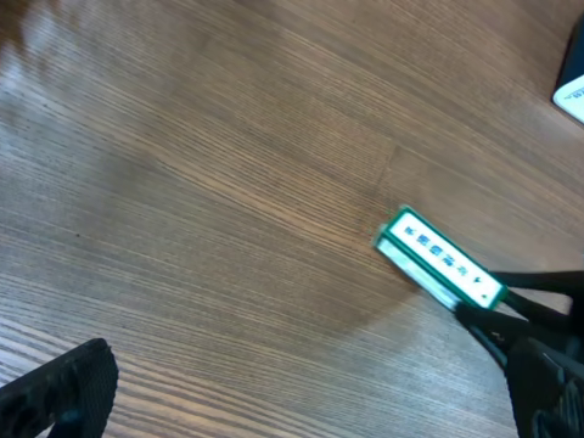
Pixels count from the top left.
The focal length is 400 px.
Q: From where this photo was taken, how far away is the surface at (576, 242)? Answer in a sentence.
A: The range from the camera to the surface at (576, 242) is 373mm.
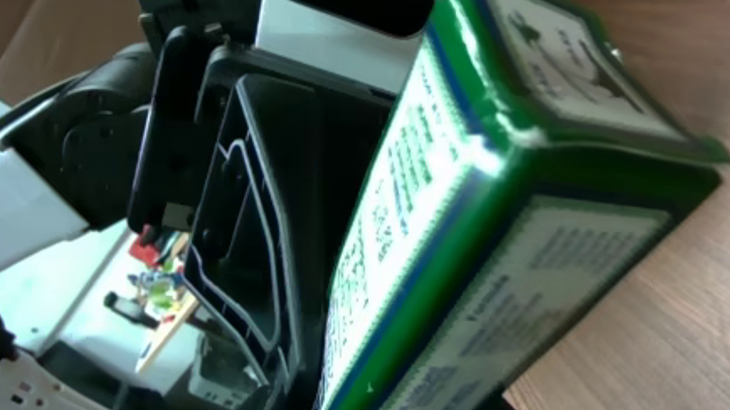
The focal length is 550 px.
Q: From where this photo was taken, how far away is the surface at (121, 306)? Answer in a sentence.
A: The range from the camera to the surface at (121, 306) is 2205mm.
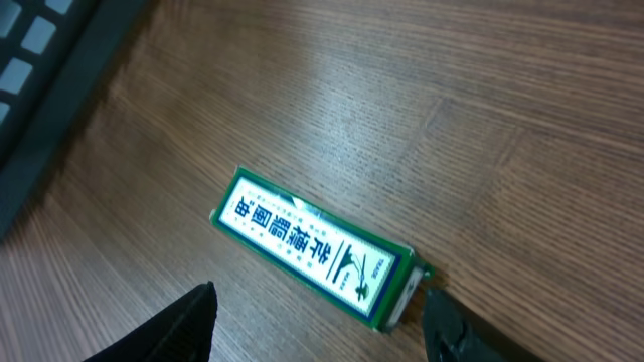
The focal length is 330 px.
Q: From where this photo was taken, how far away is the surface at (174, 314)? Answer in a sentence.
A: The range from the camera to the surface at (174, 314) is 72mm.
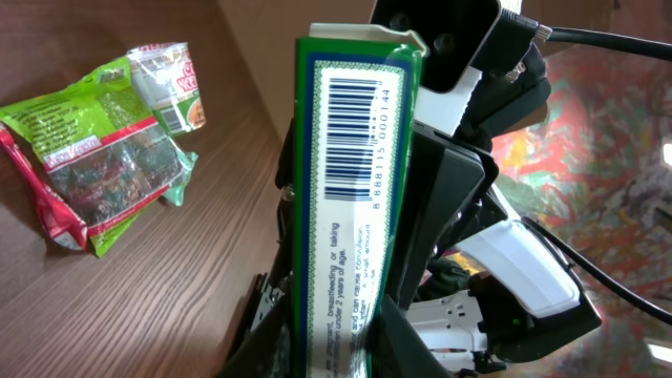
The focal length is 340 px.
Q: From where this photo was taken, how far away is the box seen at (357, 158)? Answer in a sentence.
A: The range from the camera to the box seen at (357, 158) is 68mm.
